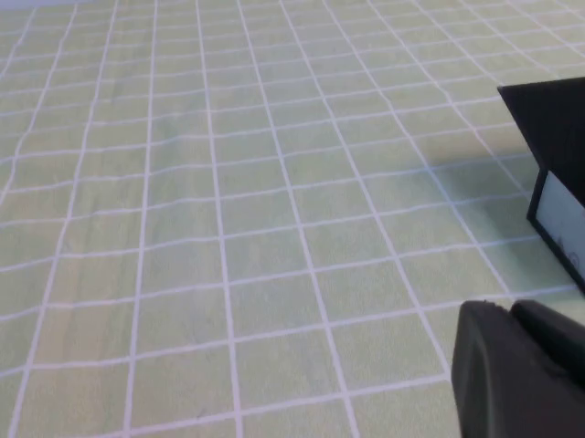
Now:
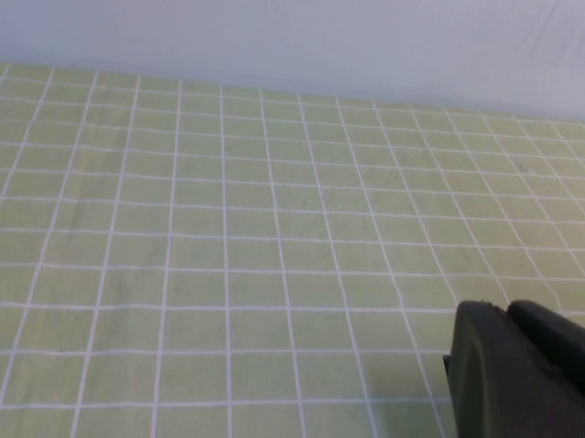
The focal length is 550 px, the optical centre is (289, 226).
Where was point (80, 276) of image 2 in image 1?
[128, 127]
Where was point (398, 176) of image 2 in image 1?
[426, 18]
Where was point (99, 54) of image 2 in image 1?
out of view
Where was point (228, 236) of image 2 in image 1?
[264, 83]
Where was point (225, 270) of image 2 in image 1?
[265, 105]
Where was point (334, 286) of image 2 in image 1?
[377, 99]
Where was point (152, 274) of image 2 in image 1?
[195, 117]
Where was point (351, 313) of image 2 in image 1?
[399, 114]
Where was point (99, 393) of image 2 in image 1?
[162, 197]
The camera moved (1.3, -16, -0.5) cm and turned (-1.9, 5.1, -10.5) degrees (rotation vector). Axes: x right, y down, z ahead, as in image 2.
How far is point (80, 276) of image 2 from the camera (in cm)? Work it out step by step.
Same point in image 1: (128, 127)
Lens distortion: small
Corrected for the turn = (128, 127) rotated by (1.9, -5.1, 10.5) degrees = (96, 72)
Disparity in y = 72 - 276 = -204 px
Pixels from centre = 72 - 226 = -154 px
Depth = (focal length · move down - pixels from centre · move ahead) / disparity = (550 · (-16) - (-154) · (-0.5)) / (-204) = (-8800 - 77) / (-204) = -8877 / (-204) = 43.5 cm
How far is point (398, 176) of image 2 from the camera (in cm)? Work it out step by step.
Same point in image 1: (426, 18)
Lens distortion: small
Corrected for the turn = (426, 18) rotated by (1.9, -5.1, 10.5) degrees = (413, 26)
Disparity in y = 26 - 176 = -150 px
Pixels from centre = 26 - 226 = -200 px
Depth = (focal length · move down - pixels from centre · move ahead) / disparity = (550 · (-16) - (-200) · (-0.5)) / (-150) = (-8800 - 100) / (-150) = -8900 / (-150) = 59.3 cm
